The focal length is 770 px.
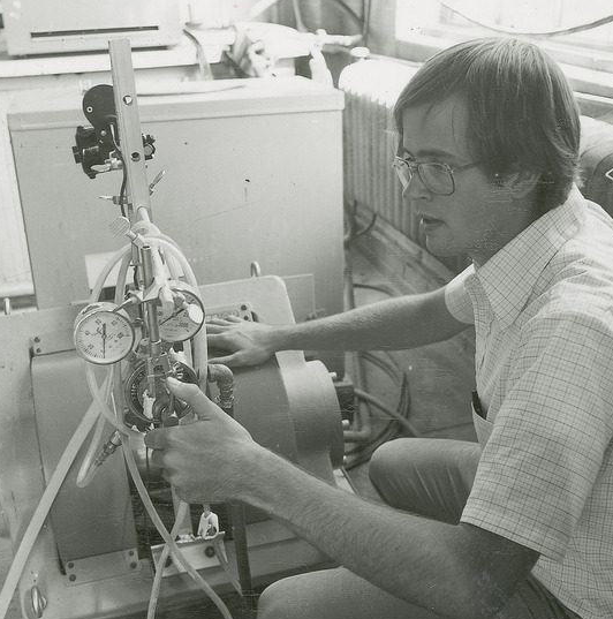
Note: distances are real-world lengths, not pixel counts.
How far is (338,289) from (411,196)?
34.2 inches

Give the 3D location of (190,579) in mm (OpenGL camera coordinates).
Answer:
(-192, -446, -1237)

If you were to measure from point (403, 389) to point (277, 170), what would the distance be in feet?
2.19

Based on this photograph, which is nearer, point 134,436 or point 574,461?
point 574,461

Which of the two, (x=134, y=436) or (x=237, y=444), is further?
(x=134, y=436)

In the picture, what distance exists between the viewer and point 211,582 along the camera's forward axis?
1235 millimetres

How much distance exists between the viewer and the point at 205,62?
1.82 m

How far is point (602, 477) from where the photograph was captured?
3.10ft

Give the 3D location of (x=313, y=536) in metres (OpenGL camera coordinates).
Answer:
(0.01, -0.28, -0.94)

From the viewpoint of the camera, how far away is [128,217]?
113 cm

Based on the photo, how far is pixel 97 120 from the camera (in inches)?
42.6

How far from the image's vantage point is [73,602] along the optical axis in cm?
117

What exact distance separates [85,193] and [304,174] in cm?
50

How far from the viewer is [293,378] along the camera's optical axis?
1.29 meters

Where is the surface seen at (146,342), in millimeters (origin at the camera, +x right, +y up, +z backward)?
(-205, -43, -975)

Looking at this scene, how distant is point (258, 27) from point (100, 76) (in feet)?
2.92

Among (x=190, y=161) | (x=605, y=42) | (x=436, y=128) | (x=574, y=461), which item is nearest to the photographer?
(x=574, y=461)

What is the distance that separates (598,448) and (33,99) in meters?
1.51

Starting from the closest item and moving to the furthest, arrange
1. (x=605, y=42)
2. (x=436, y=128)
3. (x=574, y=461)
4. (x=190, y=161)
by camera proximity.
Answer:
(x=574, y=461) < (x=436, y=128) < (x=605, y=42) < (x=190, y=161)

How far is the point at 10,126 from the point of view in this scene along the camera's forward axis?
1631 millimetres

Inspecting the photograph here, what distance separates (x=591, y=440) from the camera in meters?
0.84

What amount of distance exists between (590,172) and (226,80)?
93cm

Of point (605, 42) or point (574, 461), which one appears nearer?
point (574, 461)
